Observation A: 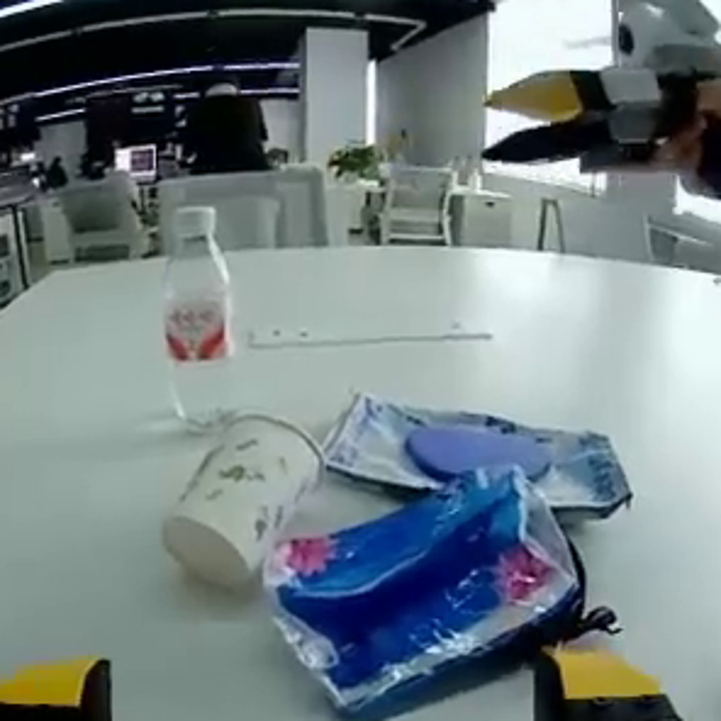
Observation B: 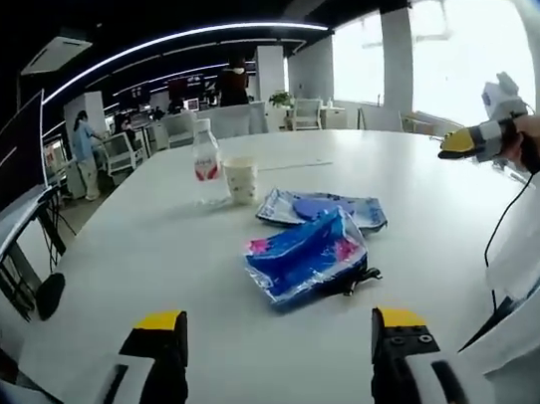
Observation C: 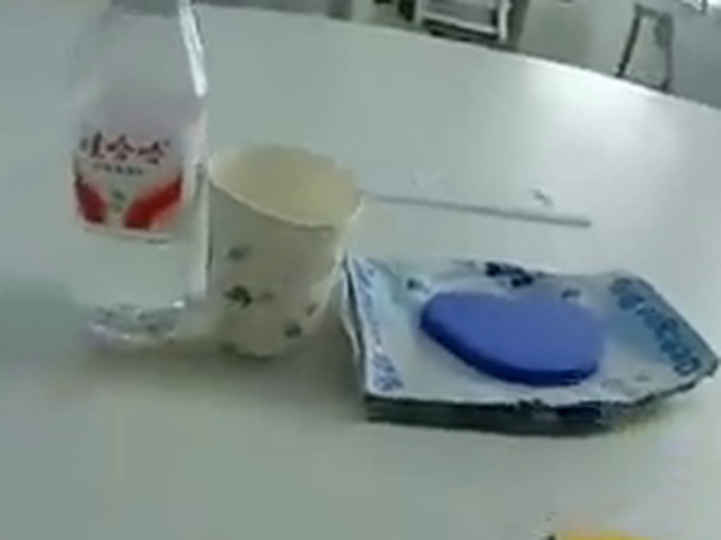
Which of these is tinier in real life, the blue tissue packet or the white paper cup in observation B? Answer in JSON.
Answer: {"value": "white paper cup"}
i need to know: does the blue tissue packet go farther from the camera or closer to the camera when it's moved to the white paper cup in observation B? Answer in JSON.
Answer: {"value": "farther"}
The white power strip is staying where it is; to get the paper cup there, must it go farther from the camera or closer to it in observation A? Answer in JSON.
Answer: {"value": "farther"}
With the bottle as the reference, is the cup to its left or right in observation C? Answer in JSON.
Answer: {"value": "right"}
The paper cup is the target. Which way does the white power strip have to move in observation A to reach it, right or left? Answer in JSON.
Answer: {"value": "left"}
